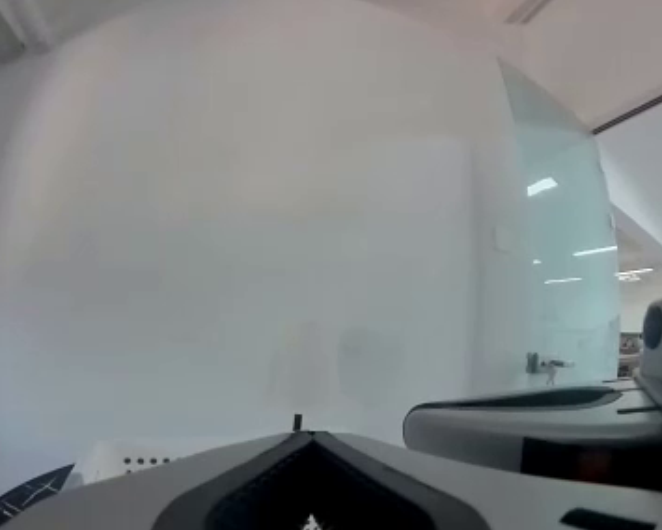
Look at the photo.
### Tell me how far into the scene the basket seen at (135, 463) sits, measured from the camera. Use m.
0.238 m, roughly.

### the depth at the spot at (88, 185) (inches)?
Close to 25.3 in.

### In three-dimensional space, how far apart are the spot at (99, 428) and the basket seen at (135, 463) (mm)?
Approximately 539 mm.

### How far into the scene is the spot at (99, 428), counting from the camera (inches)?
Somewhere near 21.4 in.

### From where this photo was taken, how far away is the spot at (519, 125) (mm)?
Roughly 1113 mm from the viewpoint.

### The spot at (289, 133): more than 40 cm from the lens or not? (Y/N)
Y.

